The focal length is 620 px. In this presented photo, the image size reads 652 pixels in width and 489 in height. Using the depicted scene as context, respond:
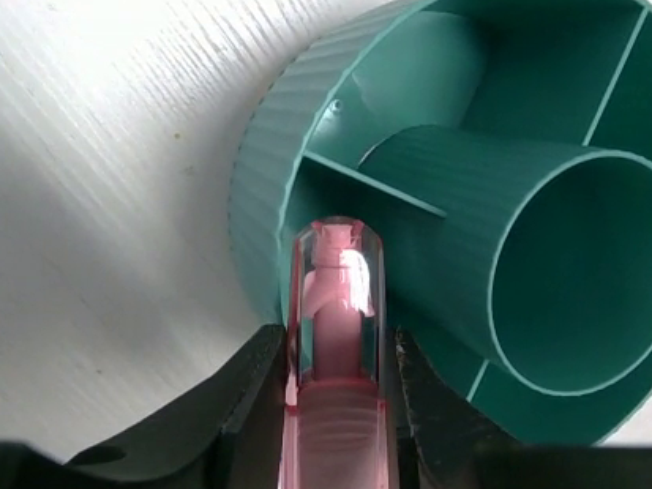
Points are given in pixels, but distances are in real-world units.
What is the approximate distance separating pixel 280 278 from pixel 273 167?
31 millimetres

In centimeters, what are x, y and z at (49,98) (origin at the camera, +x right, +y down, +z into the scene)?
(-9.1, -4.8, 21.0)

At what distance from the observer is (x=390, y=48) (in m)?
0.22

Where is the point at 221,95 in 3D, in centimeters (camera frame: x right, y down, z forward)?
(-3.7, -5.3, 22.6)

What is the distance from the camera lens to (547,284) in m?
0.19

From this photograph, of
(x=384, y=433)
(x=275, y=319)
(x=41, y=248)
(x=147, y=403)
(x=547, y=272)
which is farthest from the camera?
(x=147, y=403)

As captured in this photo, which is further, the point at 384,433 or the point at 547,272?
the point at 547,272

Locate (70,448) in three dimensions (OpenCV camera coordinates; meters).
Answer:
(-0.098, 0.078, 0.238)

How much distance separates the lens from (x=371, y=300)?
14.2 centimetres

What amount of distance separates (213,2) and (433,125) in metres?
0.09

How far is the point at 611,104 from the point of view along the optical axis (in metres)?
0.20

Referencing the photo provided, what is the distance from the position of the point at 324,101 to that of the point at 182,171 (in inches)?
3.67

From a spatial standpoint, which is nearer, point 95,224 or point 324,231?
point 324,231

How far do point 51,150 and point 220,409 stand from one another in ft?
0.50

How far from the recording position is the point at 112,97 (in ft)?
0.71

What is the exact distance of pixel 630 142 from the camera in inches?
8.00

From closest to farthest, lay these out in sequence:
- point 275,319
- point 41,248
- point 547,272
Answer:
point 275,319 → point 547,272 → point 41,248

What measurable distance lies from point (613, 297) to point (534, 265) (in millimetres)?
28

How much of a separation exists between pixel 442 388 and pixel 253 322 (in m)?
0.16

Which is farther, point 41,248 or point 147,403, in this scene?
point 147,403

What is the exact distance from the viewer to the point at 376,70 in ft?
0.74

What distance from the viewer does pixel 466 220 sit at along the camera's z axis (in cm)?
15.6

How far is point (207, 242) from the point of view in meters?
0.24
